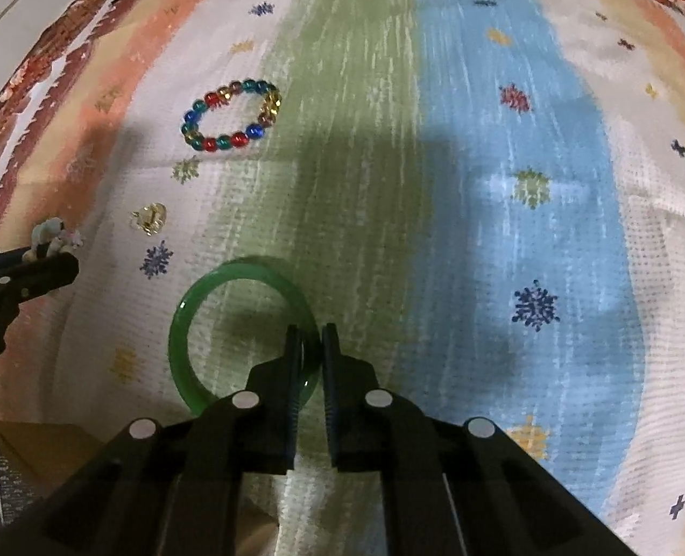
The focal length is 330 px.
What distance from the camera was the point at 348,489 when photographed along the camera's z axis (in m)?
0.118

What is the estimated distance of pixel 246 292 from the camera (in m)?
0.147

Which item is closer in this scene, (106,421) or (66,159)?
(106,421)

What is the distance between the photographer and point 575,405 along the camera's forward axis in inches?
4.29

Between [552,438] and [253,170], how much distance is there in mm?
195

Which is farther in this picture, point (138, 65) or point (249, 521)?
point (138, 65)

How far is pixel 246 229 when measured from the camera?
0.155 metres

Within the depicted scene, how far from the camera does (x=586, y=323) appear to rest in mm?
118

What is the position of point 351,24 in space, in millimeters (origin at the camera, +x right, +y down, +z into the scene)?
(11, -184, 190)

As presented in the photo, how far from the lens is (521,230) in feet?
0.445

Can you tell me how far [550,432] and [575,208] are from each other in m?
0.105

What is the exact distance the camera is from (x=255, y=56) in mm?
193

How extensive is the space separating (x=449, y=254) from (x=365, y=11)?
203mm

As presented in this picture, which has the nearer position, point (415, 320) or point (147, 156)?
point (415, 320)

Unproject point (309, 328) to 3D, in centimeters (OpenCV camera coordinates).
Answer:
(-1.3, 2.0, 13.1)

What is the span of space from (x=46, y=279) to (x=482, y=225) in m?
0.213

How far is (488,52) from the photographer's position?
0.166m
